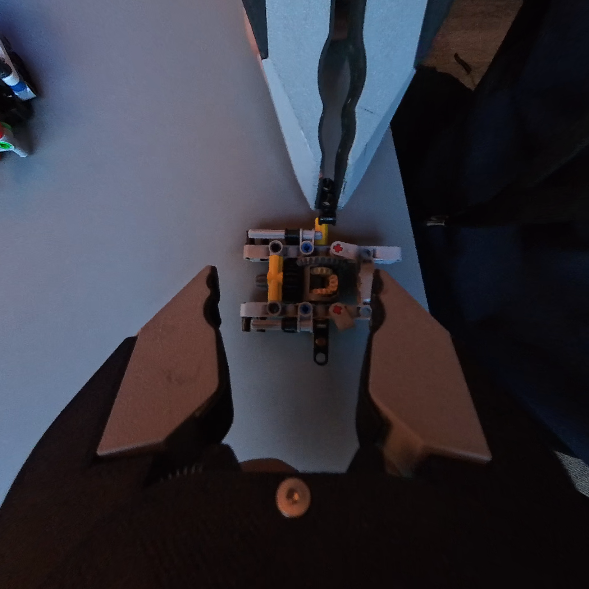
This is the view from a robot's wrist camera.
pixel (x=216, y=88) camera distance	0.18 m
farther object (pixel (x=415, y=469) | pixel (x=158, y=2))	pixel (x=158, y=2)
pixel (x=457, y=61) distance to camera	1.04 m
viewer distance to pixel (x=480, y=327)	0.19 m
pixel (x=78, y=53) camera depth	0.18 m
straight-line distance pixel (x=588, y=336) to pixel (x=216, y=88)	0.25 m
